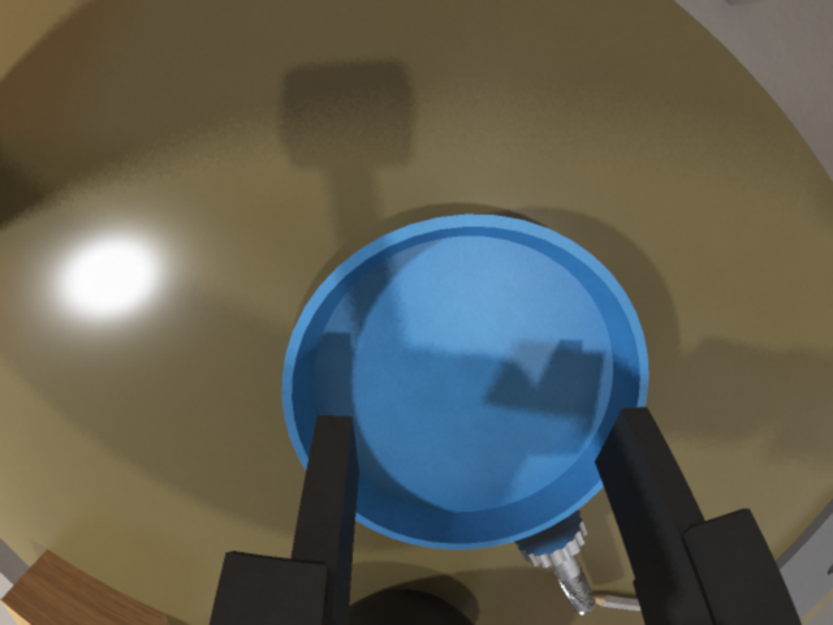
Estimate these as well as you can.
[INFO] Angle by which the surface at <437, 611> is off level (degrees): 65
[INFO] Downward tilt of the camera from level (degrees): 76
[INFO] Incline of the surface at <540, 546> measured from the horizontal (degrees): 90
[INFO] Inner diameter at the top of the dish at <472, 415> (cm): 11
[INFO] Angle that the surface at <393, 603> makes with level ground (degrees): 63
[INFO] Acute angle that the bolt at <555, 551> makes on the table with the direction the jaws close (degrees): 62
